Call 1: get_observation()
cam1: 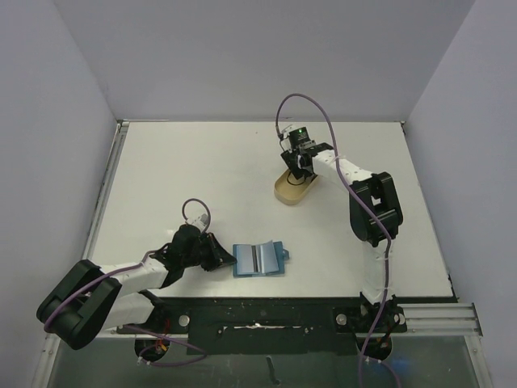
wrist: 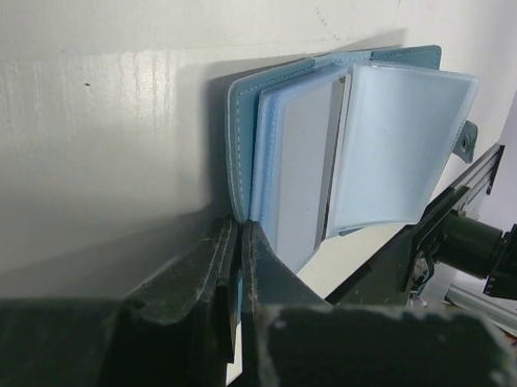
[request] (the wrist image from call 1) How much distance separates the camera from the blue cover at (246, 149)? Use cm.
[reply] 13.4
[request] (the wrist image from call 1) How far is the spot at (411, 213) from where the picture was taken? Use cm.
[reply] 22.6
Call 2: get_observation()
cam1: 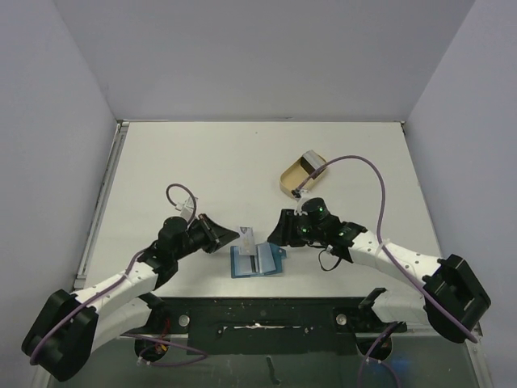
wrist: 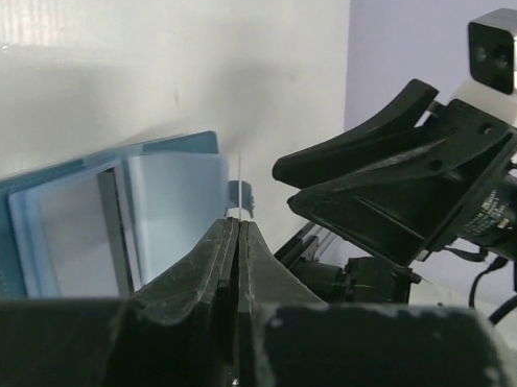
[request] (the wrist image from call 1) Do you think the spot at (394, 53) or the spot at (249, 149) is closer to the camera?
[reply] spot at (249, 149)
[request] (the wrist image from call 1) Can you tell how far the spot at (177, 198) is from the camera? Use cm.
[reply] 13.6
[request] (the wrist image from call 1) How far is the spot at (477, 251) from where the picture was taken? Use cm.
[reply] 45.1
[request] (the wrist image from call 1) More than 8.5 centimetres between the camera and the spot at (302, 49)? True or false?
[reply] True
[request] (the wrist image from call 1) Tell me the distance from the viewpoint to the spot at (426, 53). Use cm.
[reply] 21.9
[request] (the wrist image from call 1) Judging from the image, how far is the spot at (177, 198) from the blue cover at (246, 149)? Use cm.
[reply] 2.8
